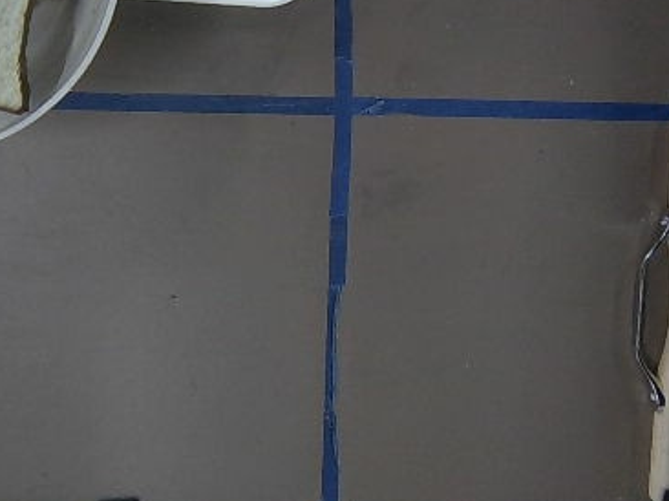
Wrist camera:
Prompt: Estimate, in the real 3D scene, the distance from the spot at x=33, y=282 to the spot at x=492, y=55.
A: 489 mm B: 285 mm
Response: B

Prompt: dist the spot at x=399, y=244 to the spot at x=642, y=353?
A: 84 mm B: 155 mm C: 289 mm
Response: B

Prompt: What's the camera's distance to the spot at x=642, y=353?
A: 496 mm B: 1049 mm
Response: A

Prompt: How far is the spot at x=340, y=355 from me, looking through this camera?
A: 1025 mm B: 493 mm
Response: B

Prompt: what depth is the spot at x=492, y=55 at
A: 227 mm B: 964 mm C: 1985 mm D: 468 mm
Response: D

